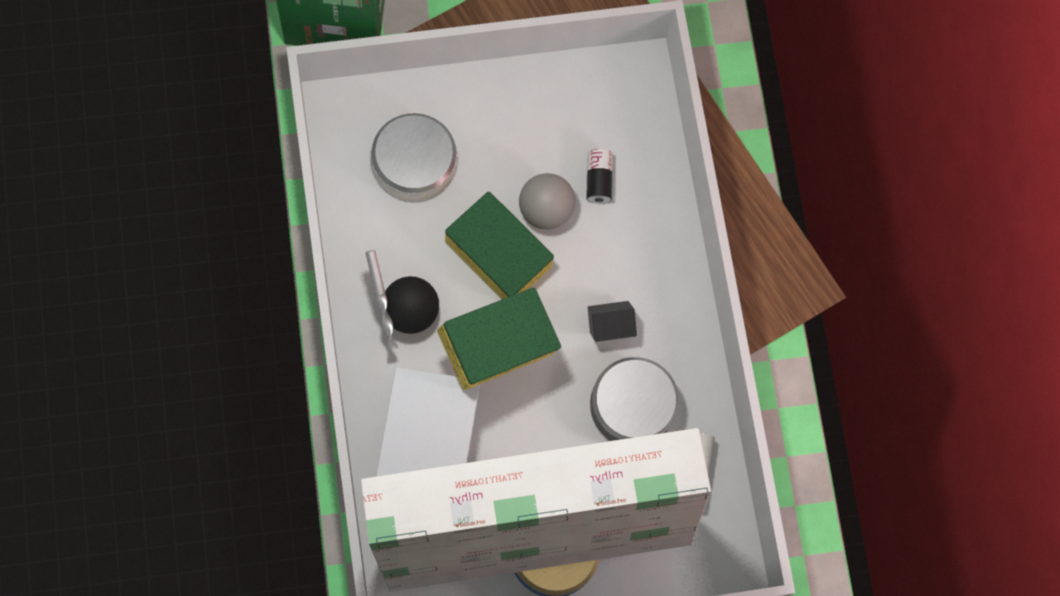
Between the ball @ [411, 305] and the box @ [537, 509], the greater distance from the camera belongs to the ball.
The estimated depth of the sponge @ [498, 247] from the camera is 1.70 meters.
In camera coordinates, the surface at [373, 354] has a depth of 1.70 meters.
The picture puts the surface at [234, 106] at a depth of 2.69 meters.
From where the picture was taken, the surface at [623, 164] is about 1.77 meters away.
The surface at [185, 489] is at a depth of 2.53 meters.
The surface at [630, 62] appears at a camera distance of 1.80 meters.
